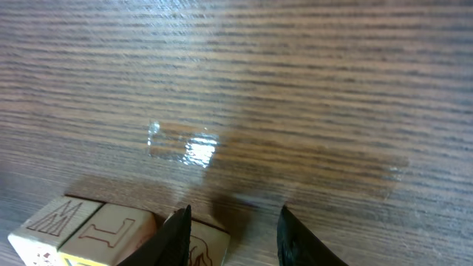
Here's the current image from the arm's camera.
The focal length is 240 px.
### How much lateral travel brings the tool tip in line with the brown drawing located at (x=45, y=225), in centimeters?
Left by 9.0 centimeters.

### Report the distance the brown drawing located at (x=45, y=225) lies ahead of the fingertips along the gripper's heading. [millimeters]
12 millimeters.

